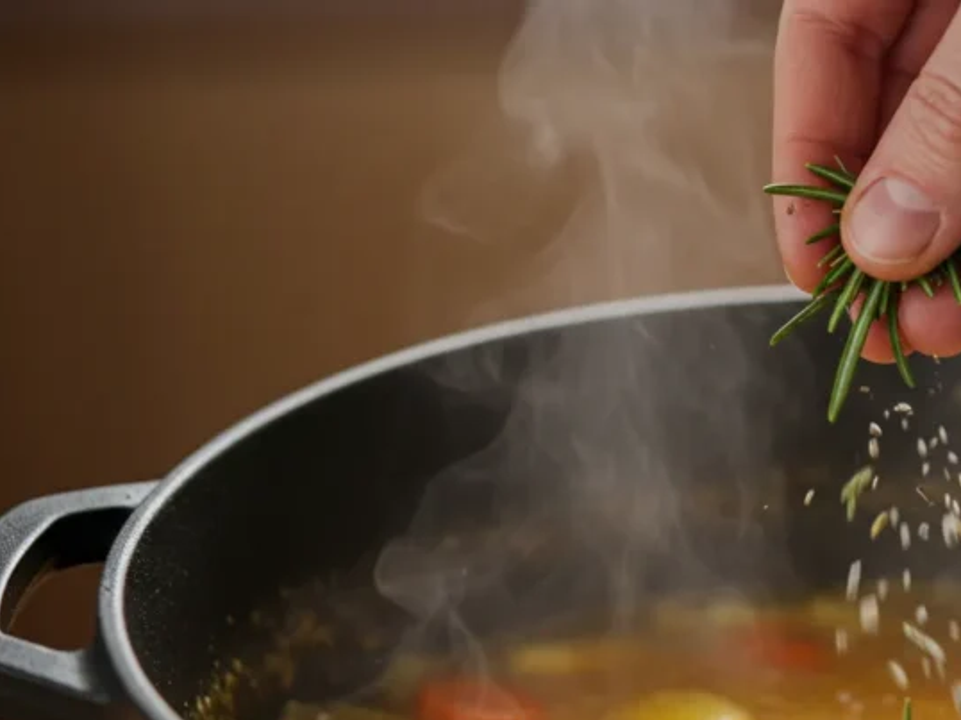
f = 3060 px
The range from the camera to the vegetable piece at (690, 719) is twenty-two inches.
